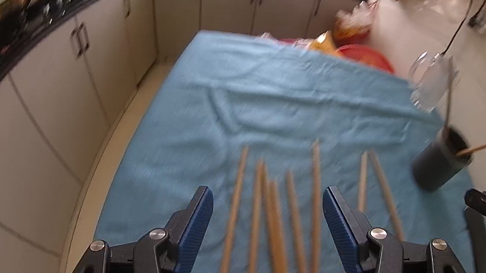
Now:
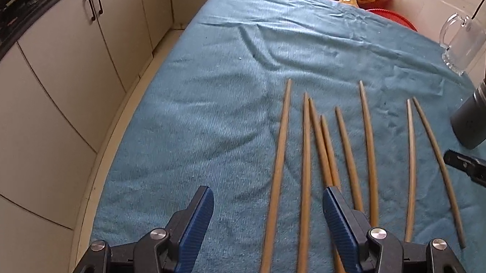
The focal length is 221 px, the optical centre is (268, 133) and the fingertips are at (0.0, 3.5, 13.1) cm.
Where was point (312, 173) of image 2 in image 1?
[261, 230]
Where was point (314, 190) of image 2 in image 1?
[262, 244]
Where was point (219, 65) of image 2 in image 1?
[187, 130]
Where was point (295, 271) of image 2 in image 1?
out of view
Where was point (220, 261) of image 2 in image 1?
out of view
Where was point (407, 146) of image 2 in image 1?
[356, 201]
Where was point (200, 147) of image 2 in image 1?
[168, 208]
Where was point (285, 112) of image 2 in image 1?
[239, 178]
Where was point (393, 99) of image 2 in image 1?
[348, 154]
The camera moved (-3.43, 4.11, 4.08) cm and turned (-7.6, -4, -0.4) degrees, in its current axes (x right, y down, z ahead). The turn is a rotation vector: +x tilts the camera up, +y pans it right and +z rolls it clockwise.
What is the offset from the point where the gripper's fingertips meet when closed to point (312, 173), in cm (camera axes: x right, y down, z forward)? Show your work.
Same point in image 1: (261, 230)
Lens distortion: too large to triangulate
Depth by eye ≈ 20.2 cm
Right of the camera ≈ 4.2 cm
Down from the camera ≈ 3.8 cm
Offset = (right, down, depth) - fingertips = (4.2, 3.8, 20.2) - (0.0, 3.5, 13.1) = (4.2, 0.3, 7.1) cm
Between the fingers? no
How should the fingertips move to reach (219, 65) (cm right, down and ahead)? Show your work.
Same point in image 1: (187, 130)
Lens distortion: too large to triangulate
Depth by eye ≈ 26.5 cm
Right of the camera ≈ -6.1 cm
Down from the camera ≈ -8.6 cm
Offset = (right, down, depth) - fingertips = (-6.1, -8.6, 26.5) - (0.0, 3.5, 13.1) = (-6.1, -12.1, 13.4) cm
Between the fingers? no
